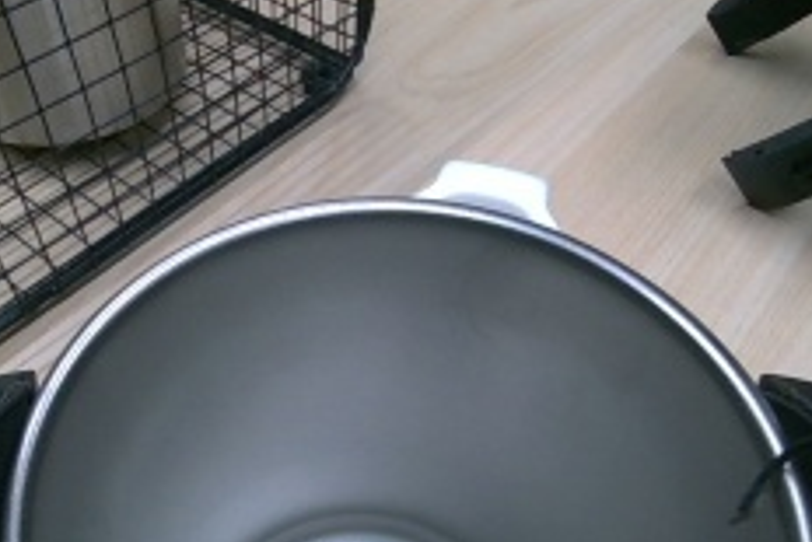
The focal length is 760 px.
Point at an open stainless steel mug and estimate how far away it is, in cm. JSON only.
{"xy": [404, 473], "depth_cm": 13.3}
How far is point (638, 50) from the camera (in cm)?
31.4
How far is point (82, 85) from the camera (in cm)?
23.6
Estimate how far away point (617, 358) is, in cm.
9.9
